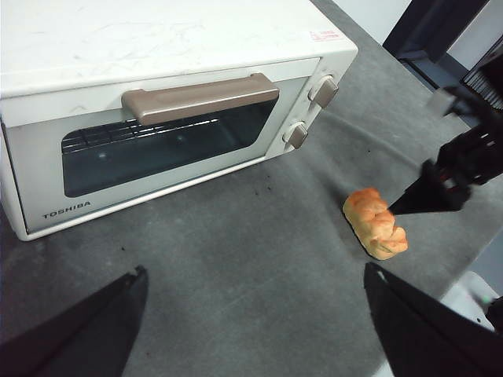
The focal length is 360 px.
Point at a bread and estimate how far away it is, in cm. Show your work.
Position in the image: (376, 223)
Endpoints: (352, 192), (395, 255)
Size in the image = √((395 - 352)² + (255 - 192)²) = 76 px
Actual size ≈ 10.6 cm
Depth = focal length · actual size / size in the image = 360 · 10.6 / 76 = 50.2 cm
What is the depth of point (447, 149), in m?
0.410
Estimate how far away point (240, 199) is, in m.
0.481
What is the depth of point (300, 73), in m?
0.372
